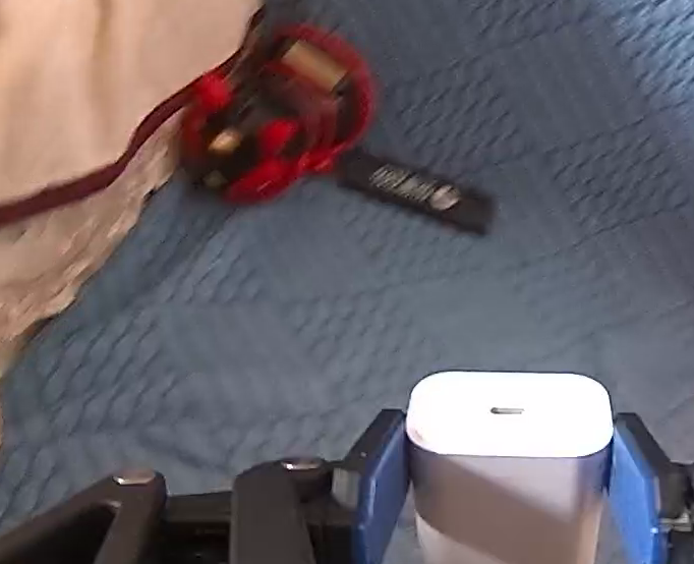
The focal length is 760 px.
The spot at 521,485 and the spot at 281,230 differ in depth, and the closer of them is the spot at 521,485.
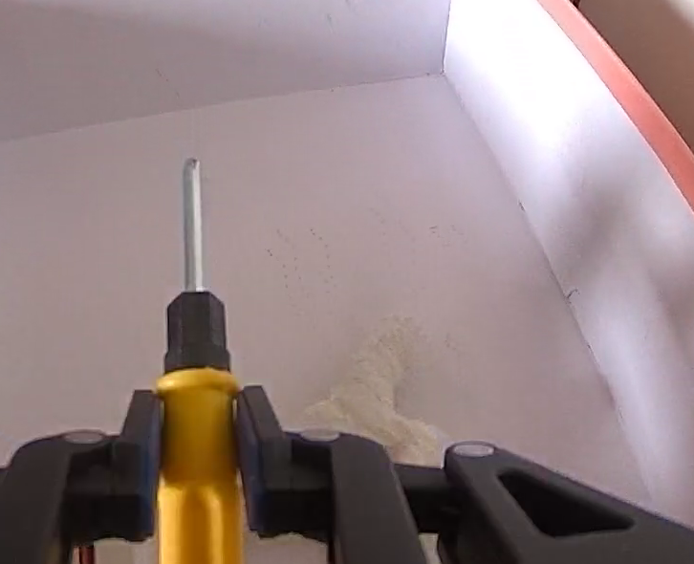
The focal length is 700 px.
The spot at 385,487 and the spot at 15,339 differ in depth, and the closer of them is the spot at 385,487.
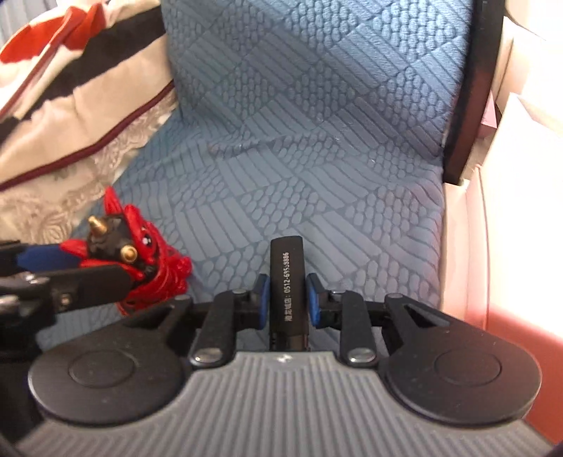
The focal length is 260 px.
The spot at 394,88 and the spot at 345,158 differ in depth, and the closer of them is the spot at 394,88.
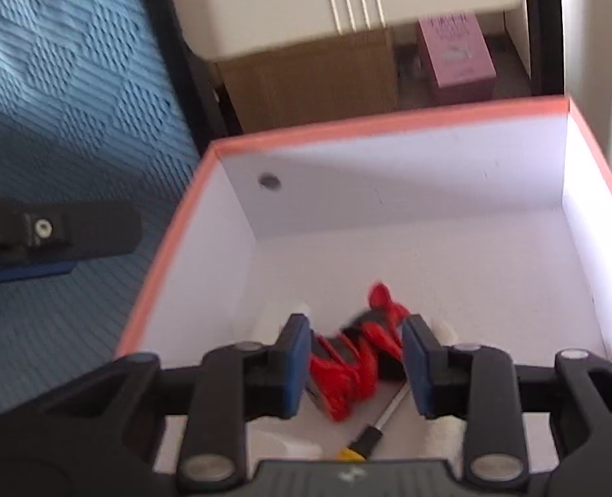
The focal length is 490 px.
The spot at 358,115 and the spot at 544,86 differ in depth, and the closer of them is the spot at 544,86.
